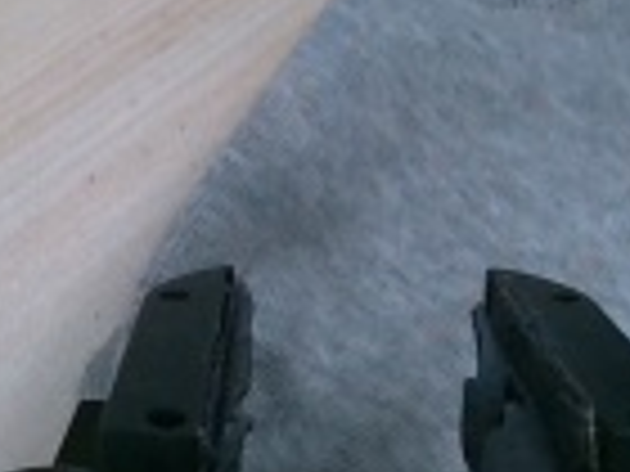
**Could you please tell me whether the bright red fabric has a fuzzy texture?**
It's fuzzy, but grey rather than red.

**In three-dimensional space, how far apart are the point at <33, 240> and the point seen at <519, 191>? Report lengths in inches. Number only.**
2.9

**Tell me how far it is between the point at <366, 96> and the point at <177, 20>. Report lengths in inches. Number only.**
1.5

**Determine whether the point seen at <519, 191> is located at a distance greater than 9 in from the camera. Write 1 for yes and 0 for no.**
0

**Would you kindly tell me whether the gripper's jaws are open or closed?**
The gripper's jaws are open, with a clear gap between them.

**Distance, the point at <335, 334> to the point at <389, 352>? Report lengths in inches. Number only.**
0.3

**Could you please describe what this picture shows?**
Two black gripper jaws are seen over a fuzzy bluish-grey fabric surface, with a light wood-grained surface at the upper left.

